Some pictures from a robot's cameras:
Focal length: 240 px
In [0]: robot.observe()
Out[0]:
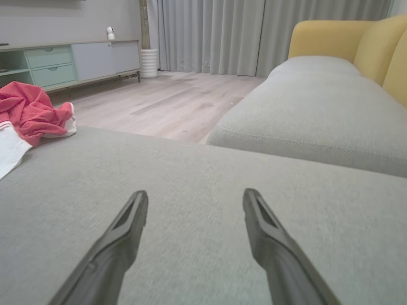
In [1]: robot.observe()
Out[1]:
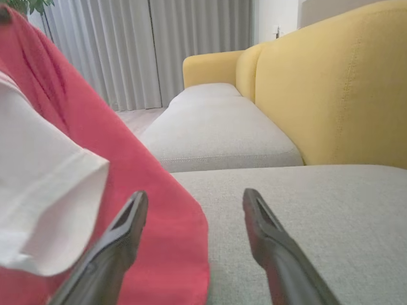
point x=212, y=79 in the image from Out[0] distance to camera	3.4 m
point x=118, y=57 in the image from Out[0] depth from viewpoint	2.8 m
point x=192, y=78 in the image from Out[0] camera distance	3.5 m
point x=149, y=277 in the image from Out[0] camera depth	0.2 m
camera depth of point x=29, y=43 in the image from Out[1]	0.2 m
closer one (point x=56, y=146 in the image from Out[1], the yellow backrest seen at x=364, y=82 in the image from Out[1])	Point x=56, y=146 in the image from Out[1]
